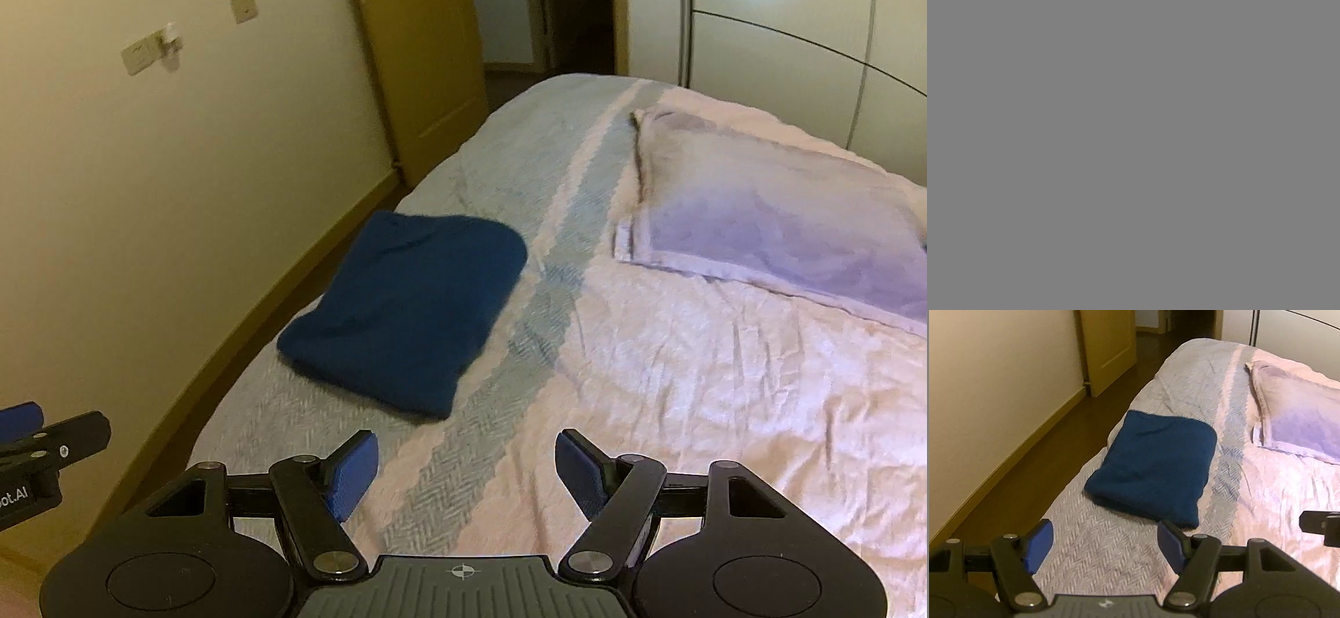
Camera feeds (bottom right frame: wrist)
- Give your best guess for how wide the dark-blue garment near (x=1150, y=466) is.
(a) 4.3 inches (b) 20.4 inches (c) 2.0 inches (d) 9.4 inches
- d
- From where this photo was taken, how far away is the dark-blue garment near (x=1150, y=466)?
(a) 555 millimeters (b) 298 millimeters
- a
